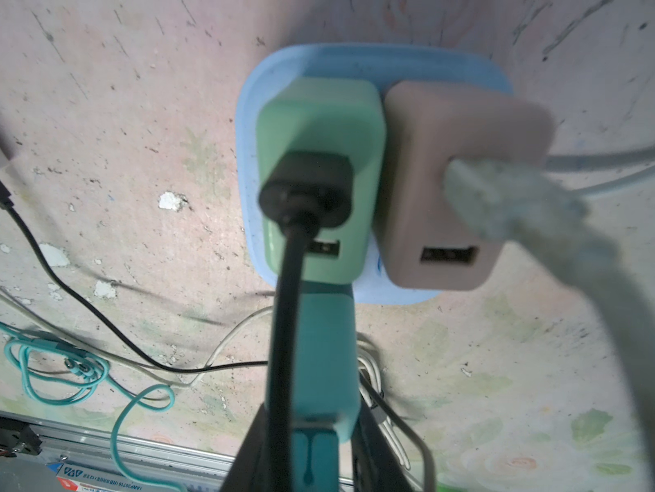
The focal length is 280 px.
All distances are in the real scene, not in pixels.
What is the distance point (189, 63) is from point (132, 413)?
317 millimetres

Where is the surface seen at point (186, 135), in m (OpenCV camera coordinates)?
(-0.067, -0.049, 0.127)

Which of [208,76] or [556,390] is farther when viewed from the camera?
[556,390]

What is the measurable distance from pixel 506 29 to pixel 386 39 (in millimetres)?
42

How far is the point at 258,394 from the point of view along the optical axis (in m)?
0.23

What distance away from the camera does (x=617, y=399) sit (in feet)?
0.69

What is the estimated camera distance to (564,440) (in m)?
0.24

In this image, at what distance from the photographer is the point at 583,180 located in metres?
0.13

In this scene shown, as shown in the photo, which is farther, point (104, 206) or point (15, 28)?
point (104, 206)

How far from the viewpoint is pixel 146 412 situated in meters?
0.27

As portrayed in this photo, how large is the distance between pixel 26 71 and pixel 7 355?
0.25 metres

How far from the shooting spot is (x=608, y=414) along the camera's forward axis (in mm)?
221

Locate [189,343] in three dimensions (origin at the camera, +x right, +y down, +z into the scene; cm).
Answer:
(-10.8, 7.1, 20.5)

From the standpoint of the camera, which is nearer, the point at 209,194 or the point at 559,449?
the point at 209,194

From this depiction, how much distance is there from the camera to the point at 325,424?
0.218ft

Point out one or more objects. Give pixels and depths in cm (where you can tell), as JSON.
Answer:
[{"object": "teal adapter", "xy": [329, 361]}, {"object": "green adapter", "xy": [319, 119]}, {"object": "black cable", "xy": [285, 298]}, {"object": "pink adapter", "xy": [459, 141], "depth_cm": 5.8}, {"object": "blue power strip", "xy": [247, 169]}]

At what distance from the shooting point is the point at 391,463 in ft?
0.20

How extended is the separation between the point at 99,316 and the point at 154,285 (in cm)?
5.1
